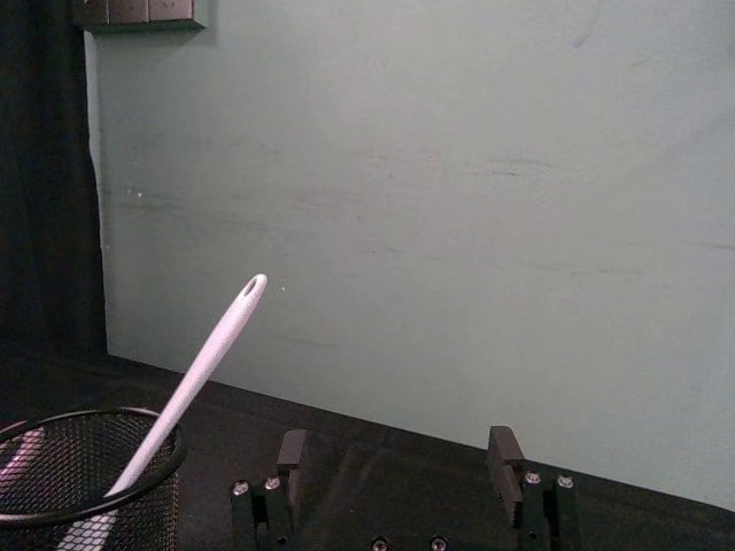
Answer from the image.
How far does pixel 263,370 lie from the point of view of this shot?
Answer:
roughly 84.9 cm
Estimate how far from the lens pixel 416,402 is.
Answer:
roughly 76.6 cm
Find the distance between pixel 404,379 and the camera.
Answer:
roughly 76.6 cm
